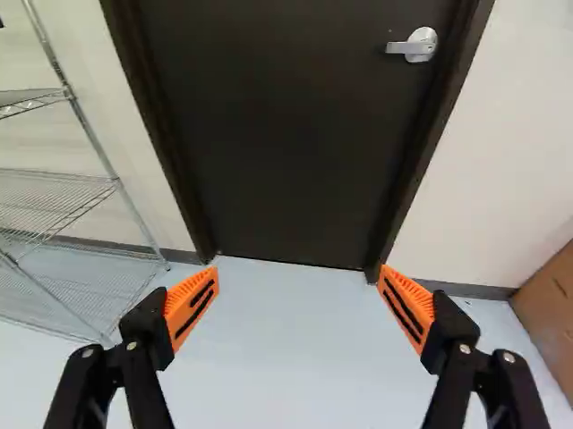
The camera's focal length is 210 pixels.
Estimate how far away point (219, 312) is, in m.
0.985
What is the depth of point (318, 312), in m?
0.985
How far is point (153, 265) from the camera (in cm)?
116.8
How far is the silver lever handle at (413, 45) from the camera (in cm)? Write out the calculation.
True size ≈ 12.6 cm
Opposite edges: (386, 45), (437, 45)
Apparent size = 437 − 386 = 51 px
Depth = focal length × true size / apparent size = 210 × 12.6 / 51 = 51.9 cm
